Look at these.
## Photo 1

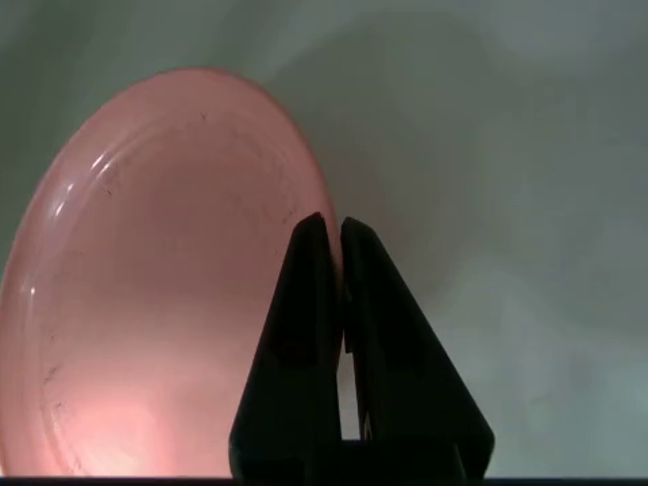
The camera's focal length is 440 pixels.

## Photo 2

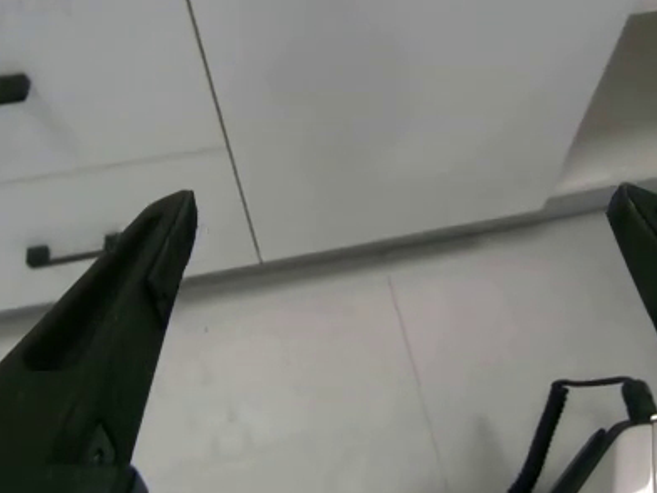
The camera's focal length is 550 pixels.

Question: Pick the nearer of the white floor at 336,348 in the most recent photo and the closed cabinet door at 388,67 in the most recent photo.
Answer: closed cabinet door

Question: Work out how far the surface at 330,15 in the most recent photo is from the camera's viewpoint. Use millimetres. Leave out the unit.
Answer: 417

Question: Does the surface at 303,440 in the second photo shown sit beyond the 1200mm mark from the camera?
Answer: nope

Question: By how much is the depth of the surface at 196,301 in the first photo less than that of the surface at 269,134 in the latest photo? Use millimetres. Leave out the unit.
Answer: 348

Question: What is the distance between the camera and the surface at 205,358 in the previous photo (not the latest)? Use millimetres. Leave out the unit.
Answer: 154

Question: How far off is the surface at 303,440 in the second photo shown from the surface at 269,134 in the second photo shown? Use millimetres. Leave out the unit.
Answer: 372

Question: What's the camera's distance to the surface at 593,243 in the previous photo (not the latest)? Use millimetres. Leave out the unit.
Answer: 135

